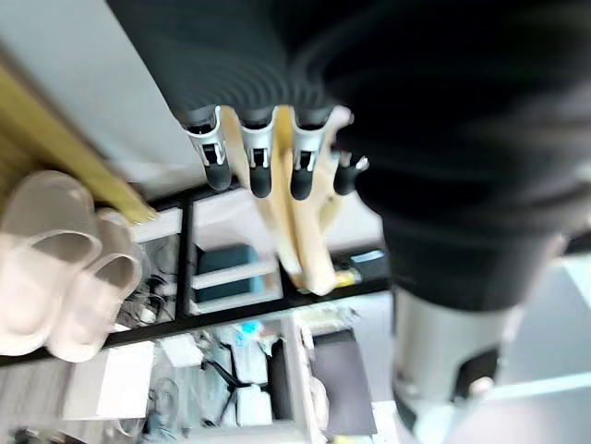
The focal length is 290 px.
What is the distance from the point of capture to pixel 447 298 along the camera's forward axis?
0.081 meters

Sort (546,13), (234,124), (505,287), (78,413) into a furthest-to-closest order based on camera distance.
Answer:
(78,413) > (234,124) > (505,287) > (546,13)

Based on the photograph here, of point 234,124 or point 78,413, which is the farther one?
point 78,413

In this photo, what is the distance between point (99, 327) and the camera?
39.3cm

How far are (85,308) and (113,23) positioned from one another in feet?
1.095

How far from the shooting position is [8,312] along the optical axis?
0.299m

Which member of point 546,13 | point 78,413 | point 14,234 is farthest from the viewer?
point 78,413

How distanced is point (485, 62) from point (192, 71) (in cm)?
5.4

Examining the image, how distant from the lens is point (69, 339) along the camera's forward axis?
1.153 feet

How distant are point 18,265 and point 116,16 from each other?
385 mm

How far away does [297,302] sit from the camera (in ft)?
1.212

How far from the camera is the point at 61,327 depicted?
34.5cm

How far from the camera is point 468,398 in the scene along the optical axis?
0.426ft

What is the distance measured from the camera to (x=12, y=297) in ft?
1.000

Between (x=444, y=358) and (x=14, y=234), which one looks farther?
(x=14, y=234)

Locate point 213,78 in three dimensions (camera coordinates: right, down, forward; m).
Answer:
(-0.019, -0.034, 0.061)

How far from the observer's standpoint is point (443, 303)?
0.090 meters

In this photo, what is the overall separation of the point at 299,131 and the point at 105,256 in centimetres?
37.5

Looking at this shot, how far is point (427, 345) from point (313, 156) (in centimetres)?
11.0

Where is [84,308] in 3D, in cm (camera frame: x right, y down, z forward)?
(-28.7, 9.2, 37.9)

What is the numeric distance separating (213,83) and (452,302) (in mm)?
87

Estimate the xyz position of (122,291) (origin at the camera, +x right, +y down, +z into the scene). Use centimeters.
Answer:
(-26.9, 7.9, 43.0)

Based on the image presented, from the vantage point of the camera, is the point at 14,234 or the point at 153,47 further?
the point at 14,234
